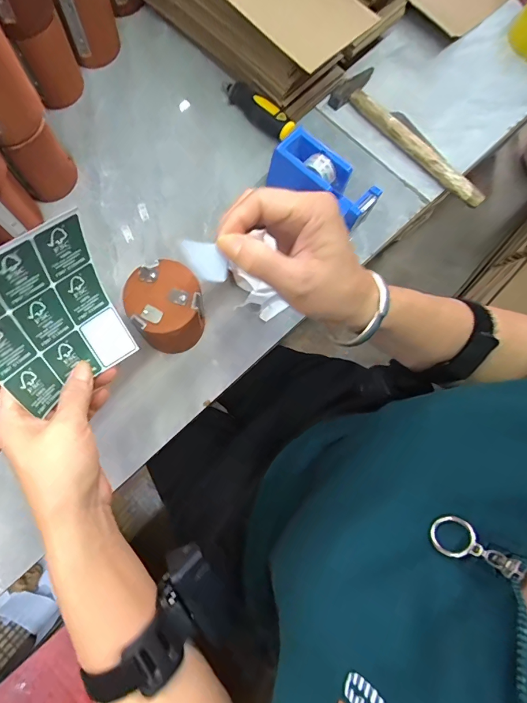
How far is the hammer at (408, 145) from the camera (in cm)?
50.3
